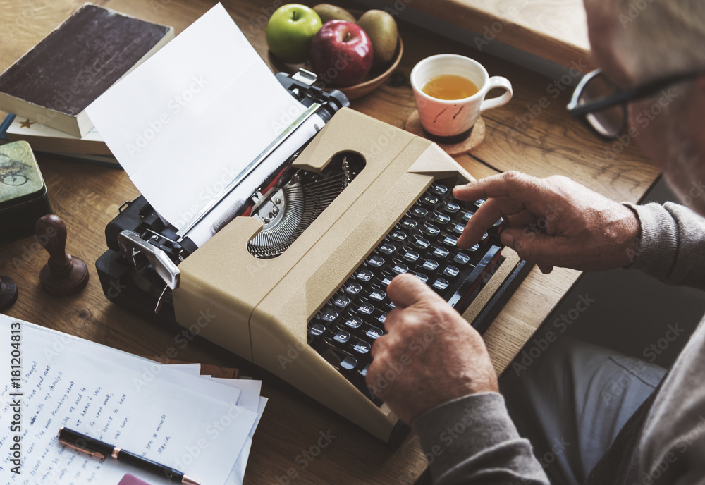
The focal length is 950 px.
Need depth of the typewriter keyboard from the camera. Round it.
approximately 37 inches
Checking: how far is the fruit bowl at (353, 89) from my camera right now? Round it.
approximately 44 inches
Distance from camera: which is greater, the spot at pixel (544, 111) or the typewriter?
the spot at pixel (544, 111)
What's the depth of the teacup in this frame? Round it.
approximately 41 inches
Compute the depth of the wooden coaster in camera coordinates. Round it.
approximately 43 inches
